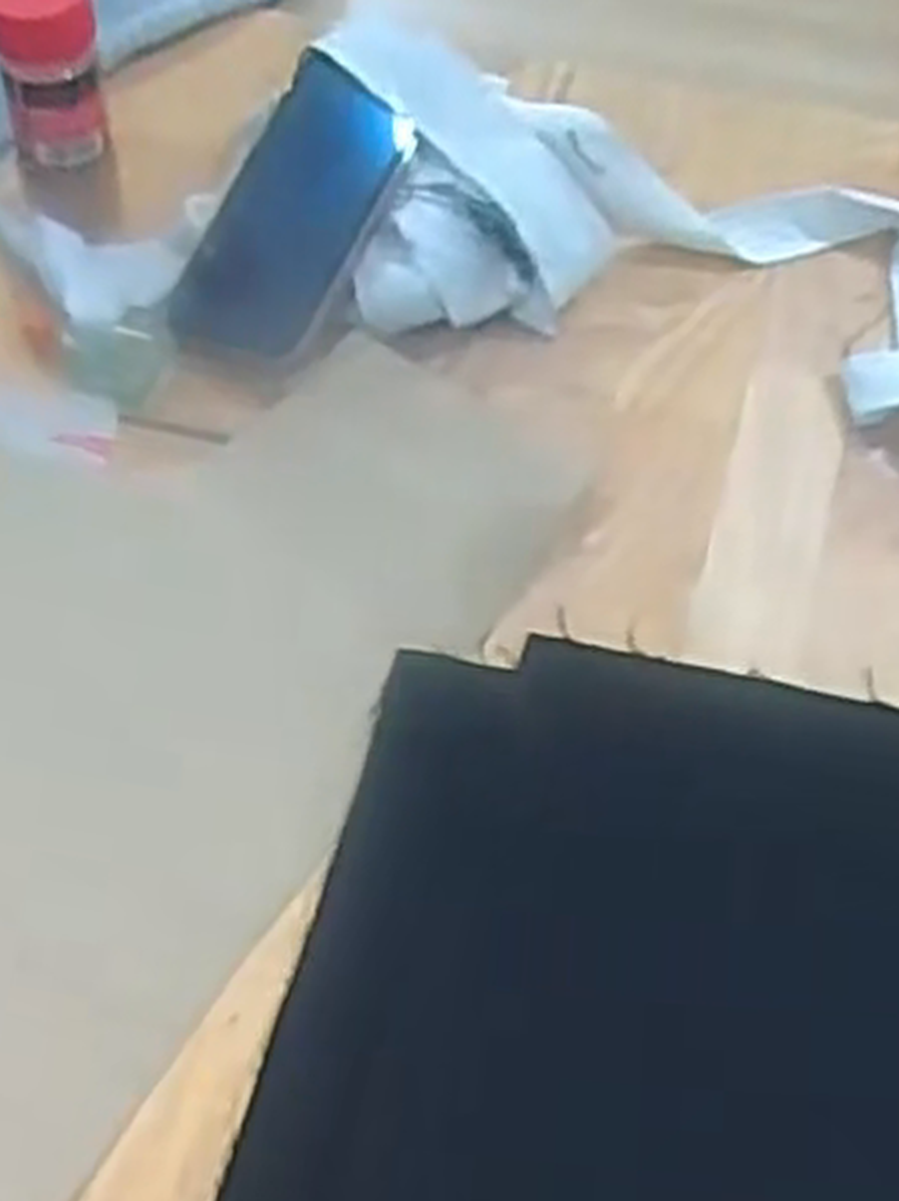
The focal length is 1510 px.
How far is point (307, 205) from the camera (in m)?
0.615
